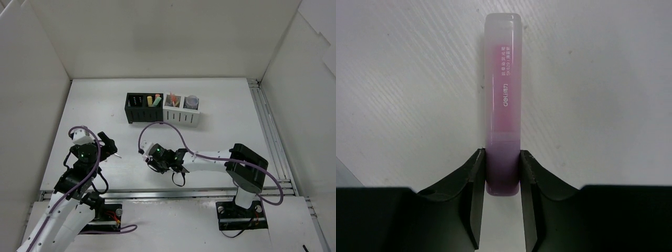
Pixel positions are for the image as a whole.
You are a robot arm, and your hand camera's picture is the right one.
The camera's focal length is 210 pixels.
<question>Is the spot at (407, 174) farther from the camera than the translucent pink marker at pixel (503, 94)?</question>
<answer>Yes</answer>
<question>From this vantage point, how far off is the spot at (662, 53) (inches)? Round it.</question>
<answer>The camera is separated from the spot at (662, 53) by 7 inches.</answer>
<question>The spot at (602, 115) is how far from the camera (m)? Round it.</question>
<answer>Along the camera's viewing axis, the spot at (602, 115) is 0.17 metres out.</answer>
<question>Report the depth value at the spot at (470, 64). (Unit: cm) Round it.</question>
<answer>The range from the camera to the spot at (470, 64) is 15 centimetres.</answer>
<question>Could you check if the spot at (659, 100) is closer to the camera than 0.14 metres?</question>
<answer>No</answer>
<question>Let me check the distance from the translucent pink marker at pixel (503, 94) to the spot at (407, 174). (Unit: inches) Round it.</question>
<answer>The actual distance between the translucent pink marker at pixel (503, 94) and the spot at (407, 174) is close to 4 inches.</answer>
